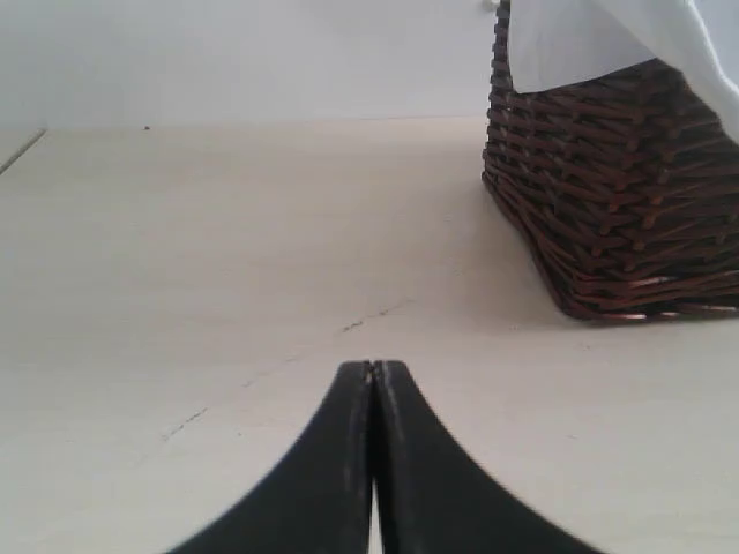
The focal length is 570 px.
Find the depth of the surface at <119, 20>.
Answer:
approximately 61.5 cm
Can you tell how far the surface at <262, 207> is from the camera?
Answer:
approximately 52.0 cm
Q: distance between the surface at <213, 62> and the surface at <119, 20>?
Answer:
approximately 10.2 cm
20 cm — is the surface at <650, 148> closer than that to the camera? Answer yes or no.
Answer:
no
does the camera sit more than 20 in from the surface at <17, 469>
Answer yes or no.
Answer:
no
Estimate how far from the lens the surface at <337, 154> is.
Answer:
approximately 60.7 cm
